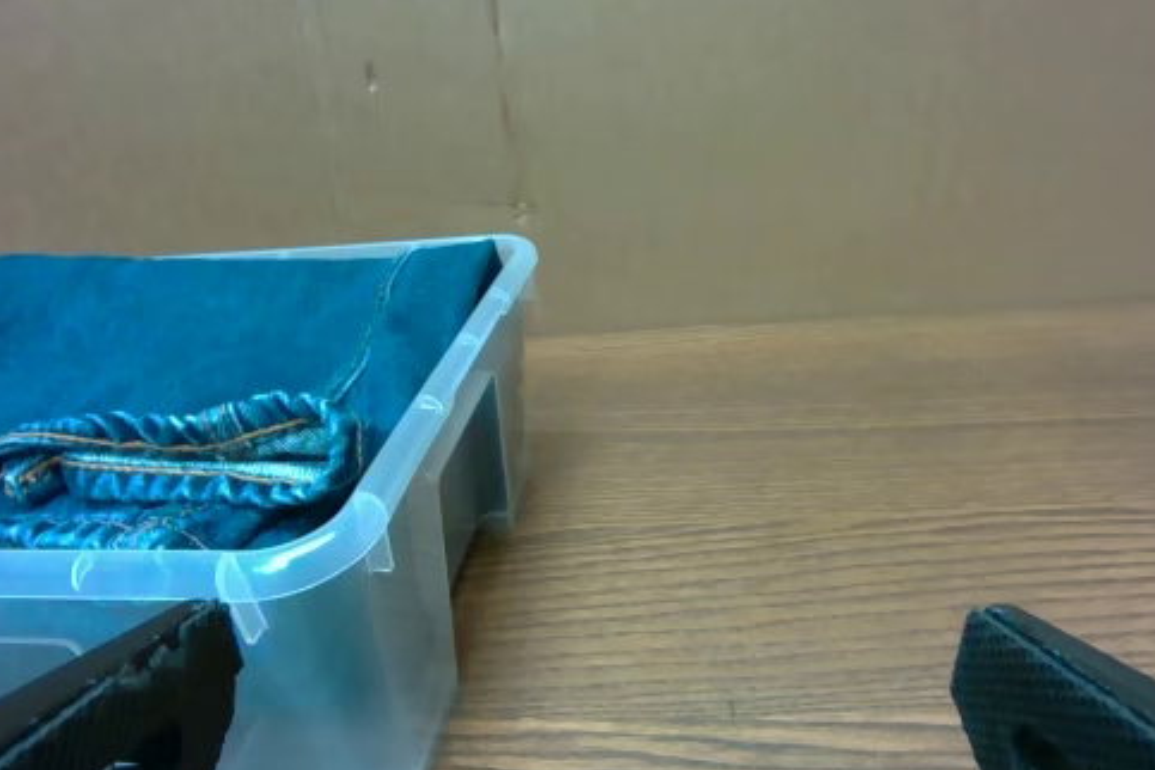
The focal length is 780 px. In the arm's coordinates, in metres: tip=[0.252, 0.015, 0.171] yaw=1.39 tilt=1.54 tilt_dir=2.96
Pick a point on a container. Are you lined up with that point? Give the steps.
Container: pixel (388, 536)
Going straight down, the gripper lands: below the image
Offset right in the image: about -0.069 m
Offset up in the image: about 0.114 m
Image right, in the arm's axes = (cos(yaw), sin(yaw)) = (cos(1.39), sin(1.39)) = (0.180, 0.984)
Image up, in the arm's axes = (-sin(yaw), cos(yaw)) = (-0.984, 0.180)
Move = offset right * image right + offset up * image up = -0.069 * (0.180, 0.984) + 0.114 * (-0.984, 0.180) = (-0.125, -0.047) m
Goal = tip + move = (0.252, 0.015) + (-0.125, -0.047) = (0.127, -0.032) m
Length of the move = sqrt((-0.125)^2 + (-0.047)^2) = 0.134 m
Lined up (within 0.02 m)? 0.134 >= 0.02, so no
